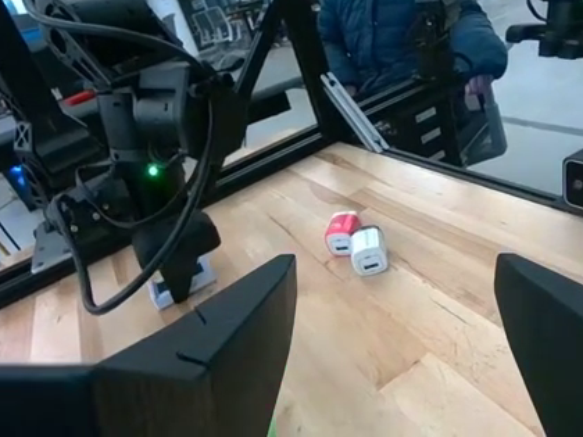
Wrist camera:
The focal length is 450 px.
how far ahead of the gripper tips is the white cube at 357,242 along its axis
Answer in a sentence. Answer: Depth-wise, along the approach, the white cube at 357,242 lies in front of the fingers by 10.1 in.
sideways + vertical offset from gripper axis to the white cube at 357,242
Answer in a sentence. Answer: The sideways and vertical offset from the gripper's axis to the white cube at 357,242 is 0.5 in left and 4.7 in down.
